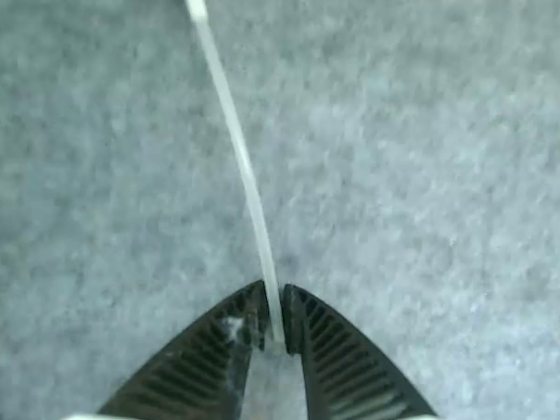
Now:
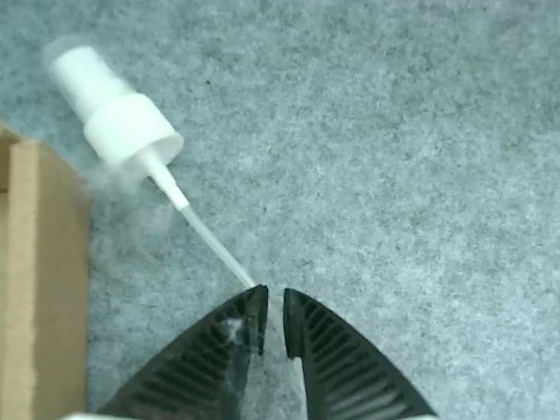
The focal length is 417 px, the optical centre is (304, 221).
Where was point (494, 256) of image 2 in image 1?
[434, 79]
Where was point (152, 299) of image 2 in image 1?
[14, 169]
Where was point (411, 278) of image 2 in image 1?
[327, 117]
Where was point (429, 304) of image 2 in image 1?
[351, 147]
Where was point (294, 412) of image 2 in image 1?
[197, 278]
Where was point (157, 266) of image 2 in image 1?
[12, 131]
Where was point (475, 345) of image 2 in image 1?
[408, 190]
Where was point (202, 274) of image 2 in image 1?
[67, 136]
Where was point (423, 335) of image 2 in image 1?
[344, 183]
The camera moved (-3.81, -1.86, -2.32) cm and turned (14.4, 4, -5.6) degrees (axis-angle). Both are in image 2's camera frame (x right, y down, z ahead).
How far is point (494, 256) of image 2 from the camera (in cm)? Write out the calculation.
In image 1: (434, 79)
Lens distortion: small
Corrected for the turn = (434, 79) rotated by (-14.4, -4, 5.6) degrees = (405, 201)
Parallax in x = 405 - 494 = -89 px
Pixels from centre = 405 - 304 = 101 px
Depth = (focal length × move right - pixels from centre × move ahead) / parallax = (417 × (-3.81) - 101 × (-2.32)) / (-89) = (-1588.77 - (-234.32)) / (-89) = -1354.45 / (-89) = 15.2 cm
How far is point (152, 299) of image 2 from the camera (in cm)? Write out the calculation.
In image 1: (14, 169)
Lens distortion: small
Corrected for the turn = (14, 169) rotated by (-14.4, -4, 5.6) degrees = (-27, 243)
Parallax in x = -27 - 152 = -179 px
Pixels from centre = -27 - 304 = -331 px
Depth = (focal length × move right - pixels from centre × move ahead) / parallax = (417 × (-3.81) - (-331) × (-2.32)) / (-179) = (-1588.77 - 767.92) / (-179) = -2356.69 / (-179) = 13.2 cm
